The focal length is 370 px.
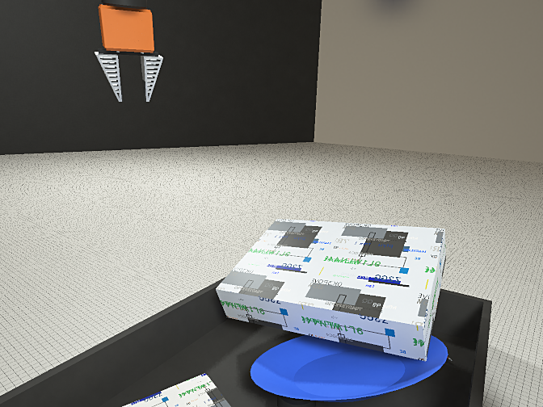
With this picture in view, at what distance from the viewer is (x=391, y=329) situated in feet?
1.38

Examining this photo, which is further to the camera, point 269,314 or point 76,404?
point 269,314

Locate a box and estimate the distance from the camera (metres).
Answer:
(342,283), 0.487 metres

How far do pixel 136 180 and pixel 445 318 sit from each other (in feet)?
5.46

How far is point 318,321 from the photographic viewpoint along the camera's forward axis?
474 mm

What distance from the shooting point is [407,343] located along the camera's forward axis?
41.8 centimetres

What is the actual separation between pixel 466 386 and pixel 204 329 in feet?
1.27

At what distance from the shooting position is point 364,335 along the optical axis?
44.6cm

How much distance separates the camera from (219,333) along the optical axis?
1.964 feet

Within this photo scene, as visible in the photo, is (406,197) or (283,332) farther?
(406,197)

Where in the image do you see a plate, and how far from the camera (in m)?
(339, 370), 0.459 m

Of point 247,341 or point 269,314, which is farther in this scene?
point 247,341

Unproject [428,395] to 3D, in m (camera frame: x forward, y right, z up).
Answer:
(0.466, 0.203, -0.248)

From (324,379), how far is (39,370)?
381 mm

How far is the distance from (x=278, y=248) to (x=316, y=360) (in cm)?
17.8

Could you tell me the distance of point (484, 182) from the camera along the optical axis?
88.57 inches

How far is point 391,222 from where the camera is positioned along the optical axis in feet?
4.21

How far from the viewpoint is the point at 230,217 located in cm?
128.7

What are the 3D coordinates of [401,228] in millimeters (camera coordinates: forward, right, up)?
(563, 201, -39)
